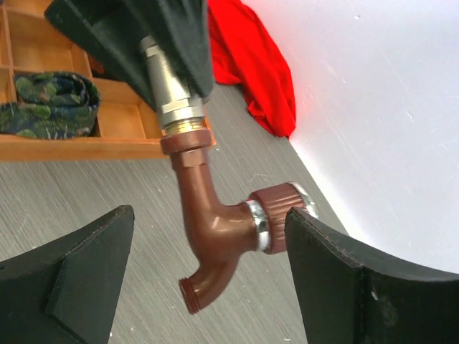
From the end effector fingertips to the faucet near 217,222 it is 0.8 centimetres.
